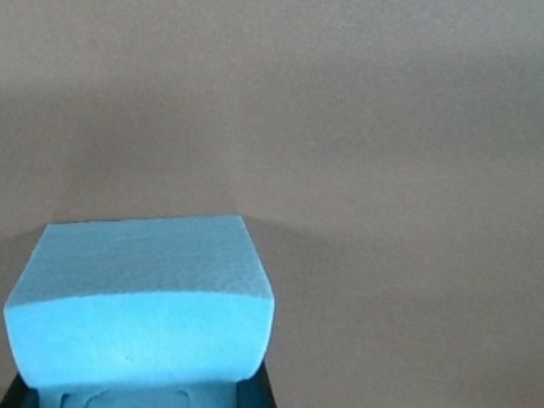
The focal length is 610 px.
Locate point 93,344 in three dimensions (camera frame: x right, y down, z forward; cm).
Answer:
(-3.9, 3.0, 12.9)

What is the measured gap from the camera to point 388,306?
0.206 meters

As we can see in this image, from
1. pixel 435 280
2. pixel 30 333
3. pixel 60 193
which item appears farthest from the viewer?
pixel 435 280

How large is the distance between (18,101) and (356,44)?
0.101 metres

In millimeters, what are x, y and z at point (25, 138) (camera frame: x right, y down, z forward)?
(-73, -19, 171)

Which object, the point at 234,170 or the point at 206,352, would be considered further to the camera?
the point at 234,170

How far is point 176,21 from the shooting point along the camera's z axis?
170mm

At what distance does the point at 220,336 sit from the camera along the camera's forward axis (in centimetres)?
13.5

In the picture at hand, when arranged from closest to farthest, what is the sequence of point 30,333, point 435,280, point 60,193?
1. point 30,333
2. point 60,193
3. point 435,280

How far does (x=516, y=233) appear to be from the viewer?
0.205 m

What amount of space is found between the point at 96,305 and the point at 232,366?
33 millimetres

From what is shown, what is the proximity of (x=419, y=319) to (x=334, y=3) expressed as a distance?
0.343 ft

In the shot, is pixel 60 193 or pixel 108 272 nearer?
pixel 108 272

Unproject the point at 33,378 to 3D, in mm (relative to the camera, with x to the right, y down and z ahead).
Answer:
(-52, 39, 130)

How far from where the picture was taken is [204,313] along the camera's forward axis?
133mm

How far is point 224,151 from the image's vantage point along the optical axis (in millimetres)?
183

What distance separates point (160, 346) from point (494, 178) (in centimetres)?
12.1

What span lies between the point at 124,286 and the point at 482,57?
4.96 inches

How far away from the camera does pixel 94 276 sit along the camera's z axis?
0.138 meters

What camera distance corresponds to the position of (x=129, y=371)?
0.132 metres

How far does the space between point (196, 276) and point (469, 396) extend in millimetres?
124

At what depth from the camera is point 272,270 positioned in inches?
7.70

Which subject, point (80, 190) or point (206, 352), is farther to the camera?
point (80, 190)
